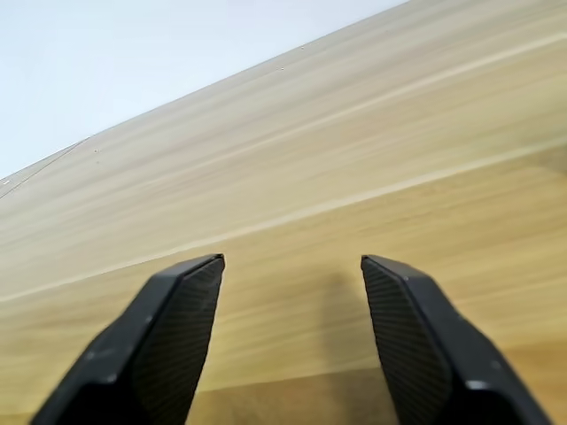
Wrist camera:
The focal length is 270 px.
(1) What's the range from the camera to pixel (330, 118)? Report lengths in centimeters. A rough figure will do. Just the number.
Solution: 24
(2) Estimate how far from the lens pixel (265, 33) is. Report lengths in centimeters. A rough figure will do. Just the number.
Solution: 44
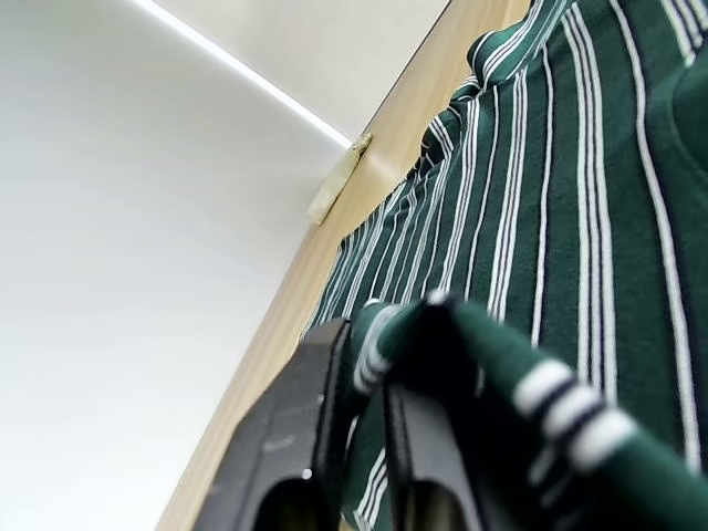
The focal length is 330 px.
(3) What's the range from the camera to pixel (111, 366)? Report lengths in centimeters. A rough figure will do. Just the number.
Solution: 59
(4) Estimate how far from the lens pixel (85, 357) is. Report lengths in centimeters. A rough figure will do. Just the number.
Solution: 58
